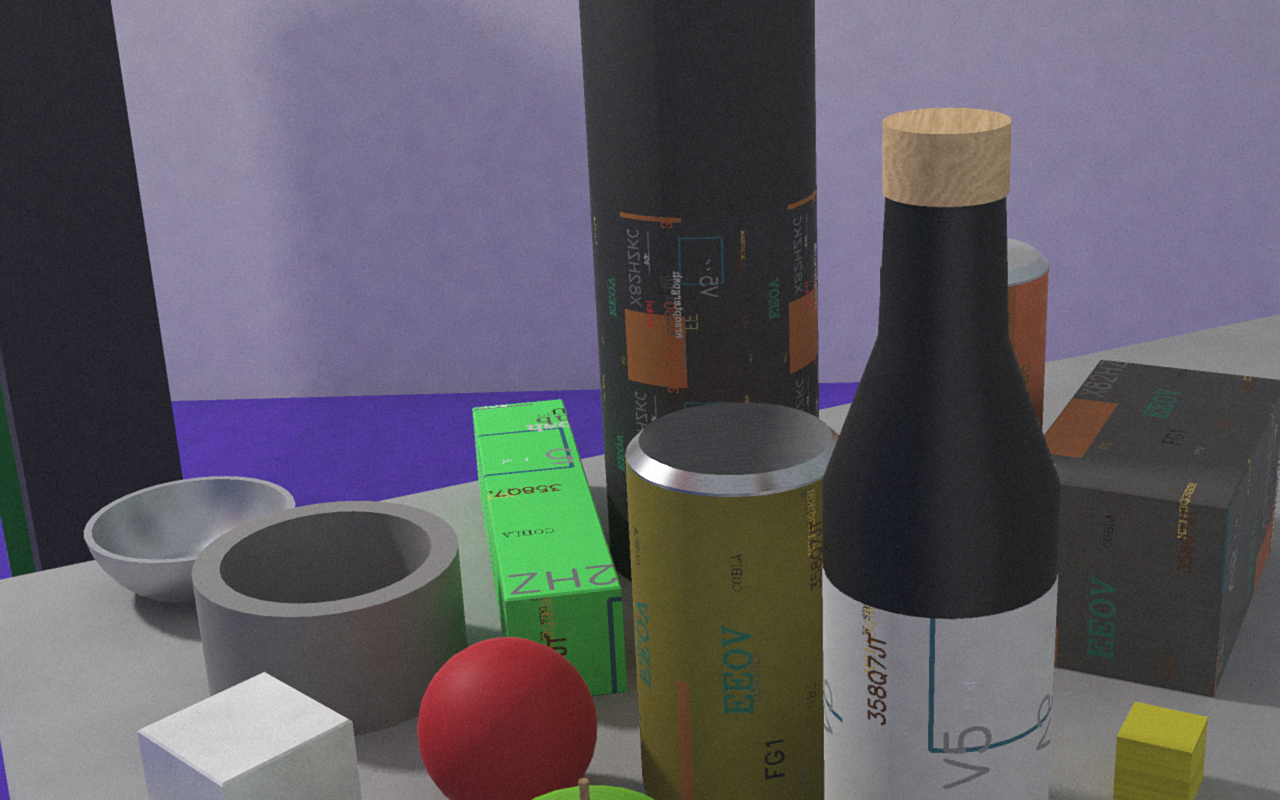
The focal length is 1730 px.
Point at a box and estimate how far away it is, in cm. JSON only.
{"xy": [1162, 520], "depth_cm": 58.6}
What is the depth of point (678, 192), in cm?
62.9
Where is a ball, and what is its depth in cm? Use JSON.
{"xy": [506, 722], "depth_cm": 52.0}
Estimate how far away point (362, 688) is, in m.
0.597
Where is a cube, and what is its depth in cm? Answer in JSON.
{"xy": [1159, 754], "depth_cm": 53.3}
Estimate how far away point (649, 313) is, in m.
0.651
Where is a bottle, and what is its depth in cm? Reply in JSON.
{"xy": [941, 500], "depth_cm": 41.3}
